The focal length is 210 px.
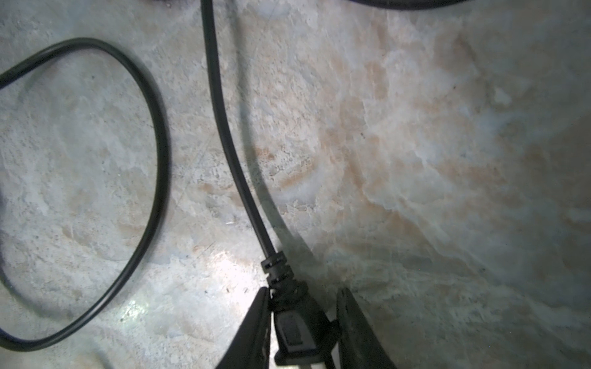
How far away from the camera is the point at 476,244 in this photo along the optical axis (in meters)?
0.089

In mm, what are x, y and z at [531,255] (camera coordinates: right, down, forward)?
(95, 28, 86)

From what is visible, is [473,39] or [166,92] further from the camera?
[166,92]

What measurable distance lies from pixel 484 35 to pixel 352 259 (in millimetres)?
106

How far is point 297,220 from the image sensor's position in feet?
0.327

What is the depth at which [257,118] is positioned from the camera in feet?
0.335

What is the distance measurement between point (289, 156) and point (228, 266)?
0.060 m

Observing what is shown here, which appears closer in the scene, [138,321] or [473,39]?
[473,39]

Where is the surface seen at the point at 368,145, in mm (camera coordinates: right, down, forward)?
(31, -16, 95)

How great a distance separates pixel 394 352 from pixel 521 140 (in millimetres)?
101

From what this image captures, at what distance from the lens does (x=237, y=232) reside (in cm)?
10.4

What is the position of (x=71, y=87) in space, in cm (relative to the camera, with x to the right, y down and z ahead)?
(-13.1, -5.1, 11.9)

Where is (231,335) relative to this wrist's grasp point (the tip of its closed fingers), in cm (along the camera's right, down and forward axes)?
(-3.5, 2.1, 1.0)

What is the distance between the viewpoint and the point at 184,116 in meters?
0.108

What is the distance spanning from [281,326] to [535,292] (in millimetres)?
105

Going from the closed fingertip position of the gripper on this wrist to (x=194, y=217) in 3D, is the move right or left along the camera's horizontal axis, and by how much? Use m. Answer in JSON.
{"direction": "left", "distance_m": 0.055}

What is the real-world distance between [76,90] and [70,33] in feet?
0.100

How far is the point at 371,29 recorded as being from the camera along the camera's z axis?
94 mm

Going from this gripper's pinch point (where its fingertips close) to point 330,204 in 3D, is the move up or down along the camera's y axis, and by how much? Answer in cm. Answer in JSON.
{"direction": "up", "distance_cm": 4.1}

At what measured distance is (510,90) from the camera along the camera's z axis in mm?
86

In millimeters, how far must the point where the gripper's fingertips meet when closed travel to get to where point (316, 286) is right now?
9

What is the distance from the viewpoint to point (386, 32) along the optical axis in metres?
0.093

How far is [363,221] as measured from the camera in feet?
0.313

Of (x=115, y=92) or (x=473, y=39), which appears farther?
(x=115, y=92)

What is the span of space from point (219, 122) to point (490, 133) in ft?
0.384
